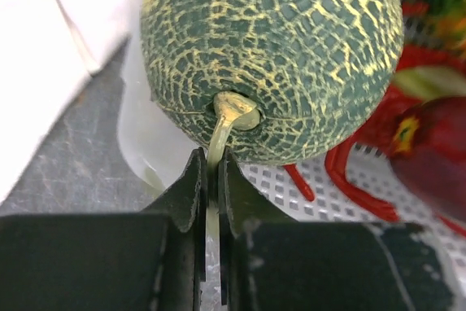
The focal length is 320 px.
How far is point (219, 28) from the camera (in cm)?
11.3
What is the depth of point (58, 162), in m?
0.333
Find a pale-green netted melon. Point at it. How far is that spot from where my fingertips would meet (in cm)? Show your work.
Where the fingertips would meet: at (215, 156), depth ~ 14.9 cm
Pale-green netted melon: at (277, 13), depth ~ 10.9 cm
Forward = object depth - fingertip depth = 10.9 - 14.9 = -4.0 cm
Right of the fingertips ~ 2.2 cm
Down from the fingertips ~ -5.4 cm
Straight-line distance = sqrt(forward**2 + right**2 + down**2) = sqrt((-4.0)**2 + 2.2**2 + (-5.4)**2) = 7.1 cm
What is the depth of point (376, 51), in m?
0.120
